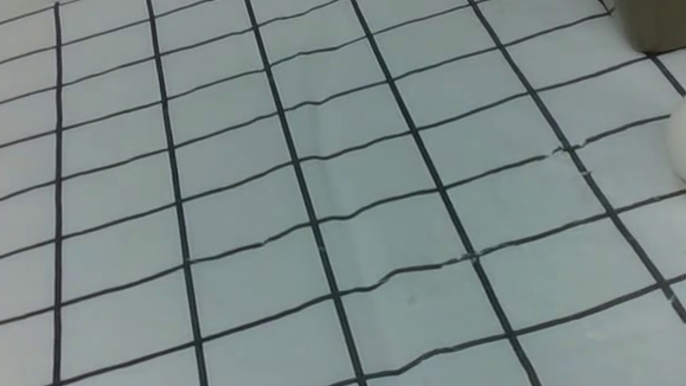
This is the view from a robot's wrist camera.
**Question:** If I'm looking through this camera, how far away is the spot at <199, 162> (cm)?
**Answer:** 41.3 centimetres

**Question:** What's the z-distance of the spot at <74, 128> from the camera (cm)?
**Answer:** 45.0 centimetres

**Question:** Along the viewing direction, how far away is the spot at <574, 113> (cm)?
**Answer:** 39.4 centimetres

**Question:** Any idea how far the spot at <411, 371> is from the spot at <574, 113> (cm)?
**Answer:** 13.4 centimetres

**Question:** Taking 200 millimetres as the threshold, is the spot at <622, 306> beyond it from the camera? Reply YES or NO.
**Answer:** YES

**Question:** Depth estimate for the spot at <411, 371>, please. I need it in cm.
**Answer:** 30.9 centimetres

